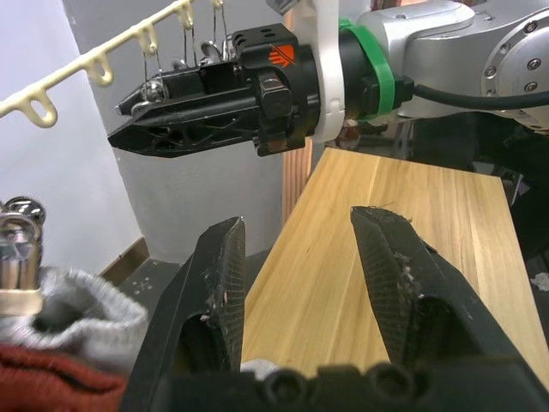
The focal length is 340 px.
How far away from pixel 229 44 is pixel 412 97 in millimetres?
100

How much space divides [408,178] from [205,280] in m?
0.506

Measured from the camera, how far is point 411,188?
0.504 m

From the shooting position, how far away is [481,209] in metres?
0.467

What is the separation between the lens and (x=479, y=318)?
0.062 metres

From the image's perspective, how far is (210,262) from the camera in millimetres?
76

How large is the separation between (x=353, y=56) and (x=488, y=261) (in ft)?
1.127

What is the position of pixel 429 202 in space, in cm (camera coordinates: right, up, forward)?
(21.6, 0.2, 47.9)

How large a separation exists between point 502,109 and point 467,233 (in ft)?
1.018

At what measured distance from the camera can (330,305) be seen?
0.350m

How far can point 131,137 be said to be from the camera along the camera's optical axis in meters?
0.153

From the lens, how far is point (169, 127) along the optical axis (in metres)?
0.150

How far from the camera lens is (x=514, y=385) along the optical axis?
0.169 ft

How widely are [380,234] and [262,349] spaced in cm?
26.9

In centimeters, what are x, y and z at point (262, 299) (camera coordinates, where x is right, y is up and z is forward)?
(-1.5, -10.1, 35.5)

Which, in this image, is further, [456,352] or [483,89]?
[483,89]

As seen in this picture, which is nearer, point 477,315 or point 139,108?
point 477,315

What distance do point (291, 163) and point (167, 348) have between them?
469 mm

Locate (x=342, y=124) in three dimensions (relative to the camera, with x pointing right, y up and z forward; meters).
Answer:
(0.034, 0.041, 0.176)

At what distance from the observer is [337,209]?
0.461m

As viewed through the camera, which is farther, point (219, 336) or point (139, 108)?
point (139, 108)
